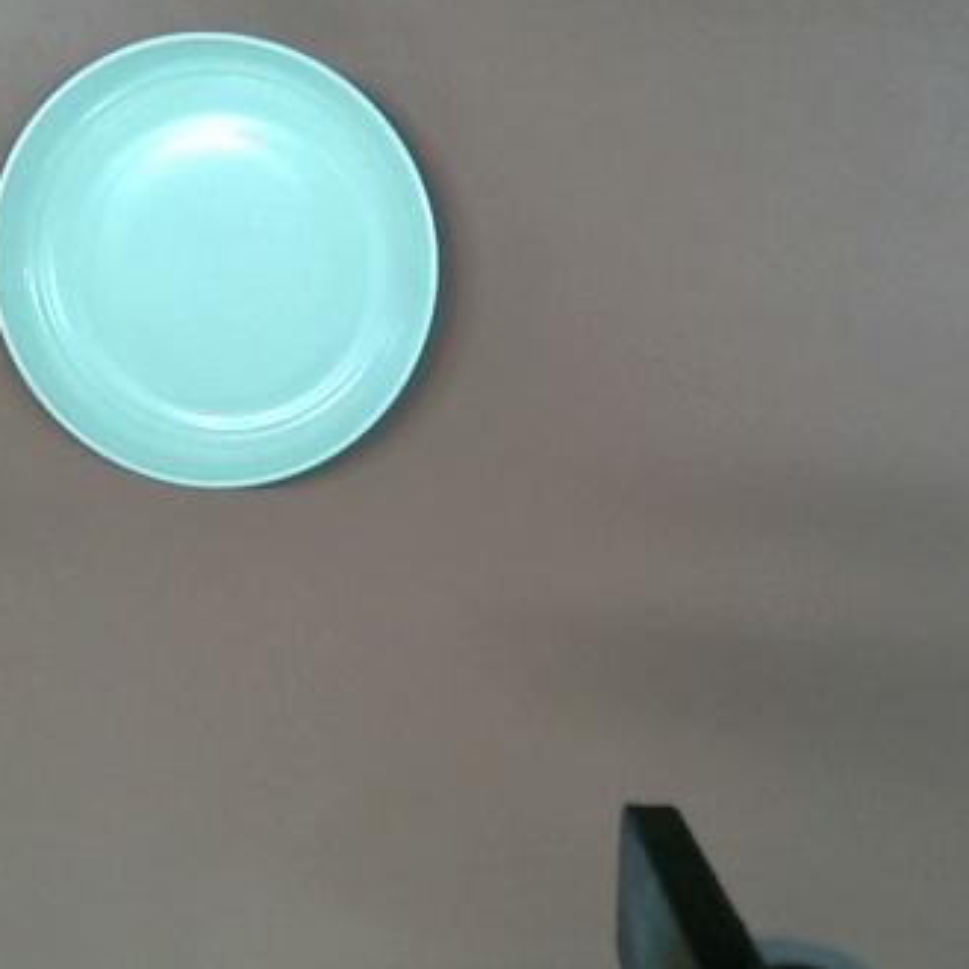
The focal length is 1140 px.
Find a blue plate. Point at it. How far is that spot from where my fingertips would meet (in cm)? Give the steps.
Where the fingertips would meet: pixel (294, 829), depth ≈ 16.4 cm
Blue plate: pixel (216, 260), depth ≈ 51.8 cm
Forward = object depth - fingertip depth = 51.8 - 16.4 = 35.4 cm
Right of the fingertips ≈ -5.9 cm
Down from the fingertips ≈ -12.9 cm
Straight-line distance = √(forward² + right² + down²) = √(35.4² + (-5.9)² + (-12.9)²) = 38.1 cm
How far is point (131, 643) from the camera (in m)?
0.565
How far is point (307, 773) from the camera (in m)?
0.572
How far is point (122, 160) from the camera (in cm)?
50.9
